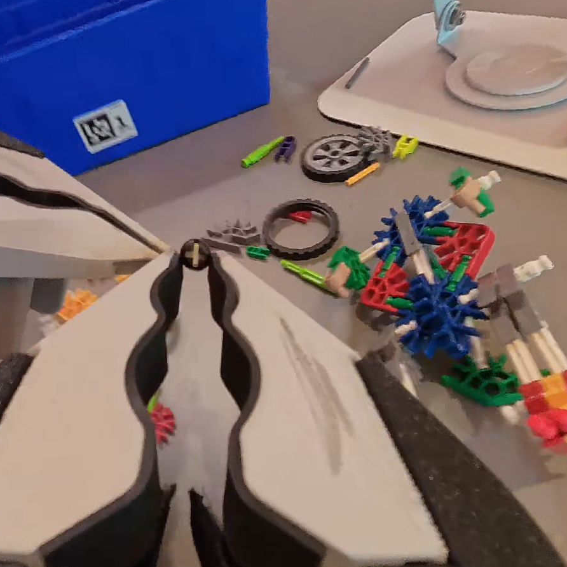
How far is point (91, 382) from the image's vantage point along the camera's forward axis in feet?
0.274

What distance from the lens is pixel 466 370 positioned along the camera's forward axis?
0.235m

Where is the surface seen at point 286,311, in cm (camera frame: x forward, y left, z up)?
(11.0, 0.0, -0.6)

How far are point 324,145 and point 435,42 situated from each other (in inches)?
5.77

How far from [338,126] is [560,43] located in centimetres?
16.0

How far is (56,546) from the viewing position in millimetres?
58

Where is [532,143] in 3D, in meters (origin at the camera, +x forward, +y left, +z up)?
(0.339, -0.143, 0.082)

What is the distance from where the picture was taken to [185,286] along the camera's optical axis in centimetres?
30.1

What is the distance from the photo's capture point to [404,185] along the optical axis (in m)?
0.334

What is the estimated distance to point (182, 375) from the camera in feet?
0.846

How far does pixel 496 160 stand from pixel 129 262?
262mm

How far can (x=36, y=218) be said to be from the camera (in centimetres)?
13.6

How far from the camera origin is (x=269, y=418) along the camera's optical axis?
82mm

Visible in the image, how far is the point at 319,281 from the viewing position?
284mm

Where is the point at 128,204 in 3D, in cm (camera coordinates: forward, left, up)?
(36.4, 11.4, 5.8)
